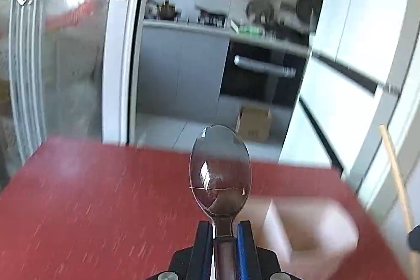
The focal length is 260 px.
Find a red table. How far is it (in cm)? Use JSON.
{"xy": [75, 232], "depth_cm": 33.9}
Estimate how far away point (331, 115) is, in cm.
91.2
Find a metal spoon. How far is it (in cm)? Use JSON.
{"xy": [221, 169], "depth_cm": 12.5}
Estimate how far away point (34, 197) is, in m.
0.37
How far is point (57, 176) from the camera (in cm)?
43.3
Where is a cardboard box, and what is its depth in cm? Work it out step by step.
Location: (254, 122)
Endpoints: (237, 120), (271, 127)
Size in the image = √((271 − 237)² + (127 − 120)²) = 35 px
Actual size ≈ 25.4 cm
Depth = focal length × actual size ÷ size in the image = 260 × 25.4 ÷ 35 = 188.7 cm
